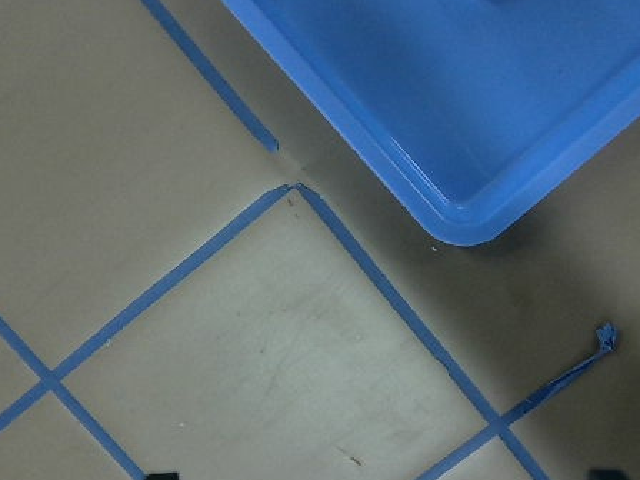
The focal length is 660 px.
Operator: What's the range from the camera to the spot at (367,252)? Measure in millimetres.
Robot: 474 mm
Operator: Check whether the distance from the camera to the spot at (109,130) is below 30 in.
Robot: yes
